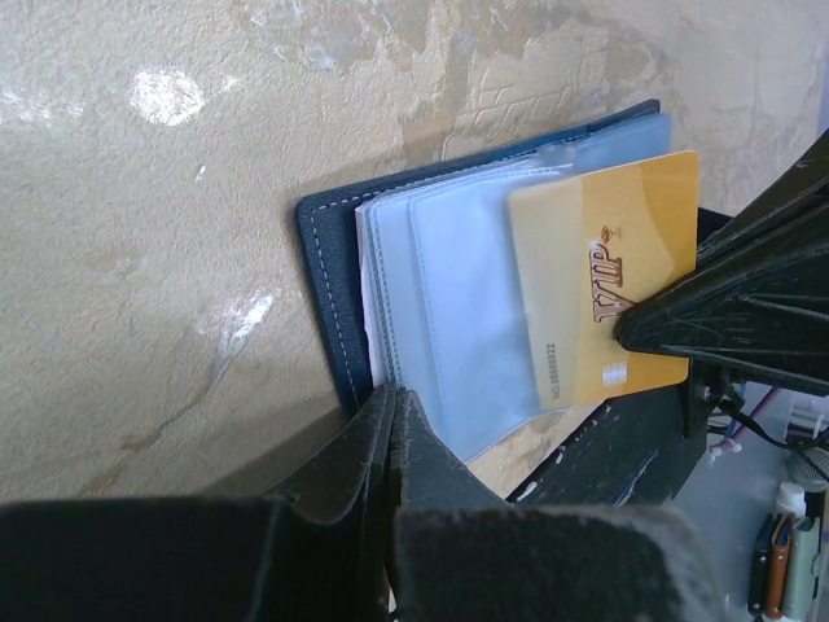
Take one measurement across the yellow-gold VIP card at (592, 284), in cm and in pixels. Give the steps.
True size ≈ 5.2 cm
Edges: (523, 295), (692, 269)
Apparent size = sqrt((692 - 523)^2 + (295 - 269)^2) = 171 px
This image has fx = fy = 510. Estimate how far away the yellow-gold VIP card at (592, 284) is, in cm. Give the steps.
Distance from the camera = focal length * true size / apparent size = 510 * 5.2 / 171 = 15.5 cm
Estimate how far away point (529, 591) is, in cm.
3.0
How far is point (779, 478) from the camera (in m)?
0.64
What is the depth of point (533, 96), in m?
0.18
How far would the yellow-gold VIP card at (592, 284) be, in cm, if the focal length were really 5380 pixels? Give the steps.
Distance from the camera = focal length * true size / apparent size = 5380 * 5.2 / 171 = 163.6 cm
